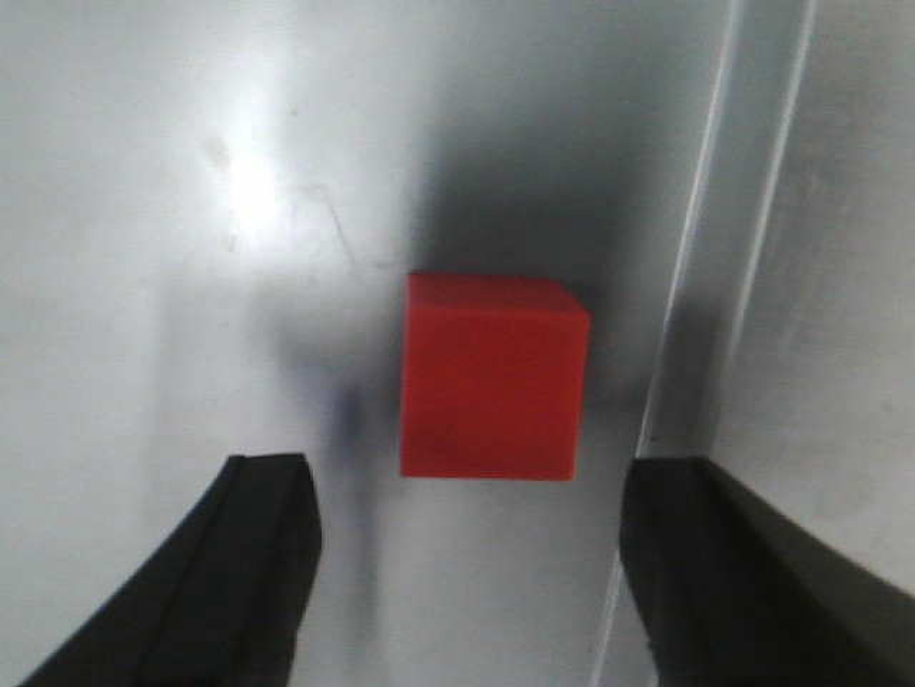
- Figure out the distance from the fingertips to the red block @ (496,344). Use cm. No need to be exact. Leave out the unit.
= 3
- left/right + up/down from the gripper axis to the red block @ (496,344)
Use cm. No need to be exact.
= right by 1, then up by 2
